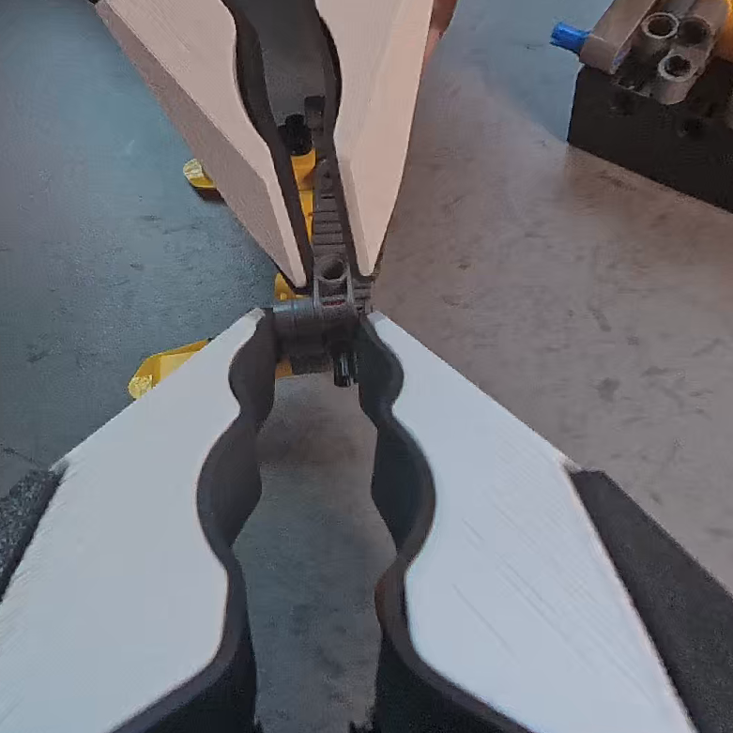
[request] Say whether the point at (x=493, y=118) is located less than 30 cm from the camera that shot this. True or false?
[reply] true
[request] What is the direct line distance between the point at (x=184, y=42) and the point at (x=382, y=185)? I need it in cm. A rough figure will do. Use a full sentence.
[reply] Taking depth into account, the point at (x=184, y=42) and the point at (x=382, y=185) are 4 cm apart.
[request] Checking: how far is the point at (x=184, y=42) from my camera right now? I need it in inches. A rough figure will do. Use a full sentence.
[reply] From the lens, the point at (x=184, y=42) is about 5 in away.
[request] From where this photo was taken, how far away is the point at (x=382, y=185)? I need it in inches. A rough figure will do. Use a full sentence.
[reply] From the lens, the point at (x=382, y=185) is about 6 in away.
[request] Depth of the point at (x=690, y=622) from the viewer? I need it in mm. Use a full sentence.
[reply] The distance between the lens and the point at (x=690, y=622) is 76 mm.
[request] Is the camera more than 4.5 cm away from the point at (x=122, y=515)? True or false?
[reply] true
